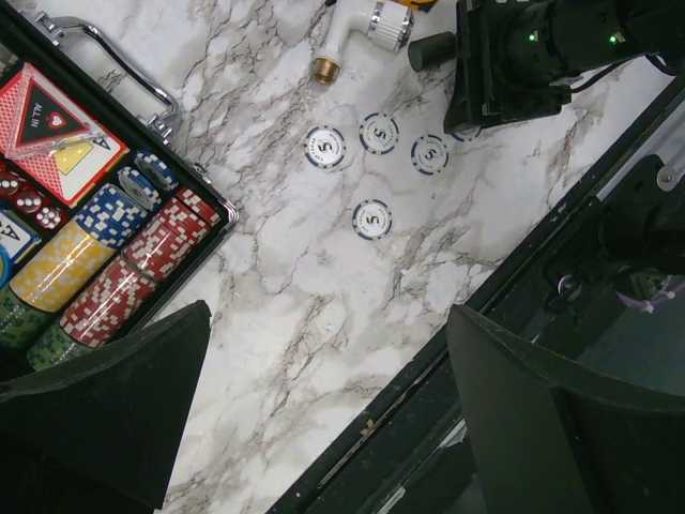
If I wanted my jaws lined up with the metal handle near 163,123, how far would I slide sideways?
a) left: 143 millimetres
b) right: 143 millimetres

a) left: 143 millimetres

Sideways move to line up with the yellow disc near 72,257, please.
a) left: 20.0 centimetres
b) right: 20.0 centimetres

a) left: 20.0 centimetres

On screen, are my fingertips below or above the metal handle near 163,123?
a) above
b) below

b) below

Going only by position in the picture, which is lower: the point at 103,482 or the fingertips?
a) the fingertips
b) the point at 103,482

b) the point at 103,482

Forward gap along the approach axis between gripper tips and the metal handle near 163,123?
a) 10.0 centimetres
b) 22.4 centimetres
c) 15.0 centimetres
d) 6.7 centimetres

b) 22.4 centimetres

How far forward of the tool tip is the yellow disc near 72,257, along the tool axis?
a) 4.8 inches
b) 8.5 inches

a) 4.8 inches

